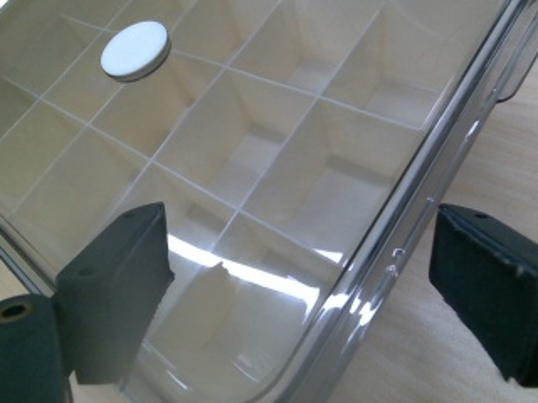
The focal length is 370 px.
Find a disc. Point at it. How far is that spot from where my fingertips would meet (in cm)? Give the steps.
Where the fingertips would meet: pixel (295, 222), depth ≈ 11.2 cm
Disc: pixel (135, 49), depth ≈ 16.7 cm
Forward = object depth - fingertip depth = 16.7 - 11.2 = 5.5 cm
Right of the fingertips ≈ -6.9 cm
Down from the fingertips ≈ -7.6 cm
Distance = √(forward² + right² + down²) = √(5.5² + (-6.9)² + (-7.6)²) = 11.6 cm
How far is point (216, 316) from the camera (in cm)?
17.4
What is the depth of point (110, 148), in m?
0.212
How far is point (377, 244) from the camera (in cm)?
9.7
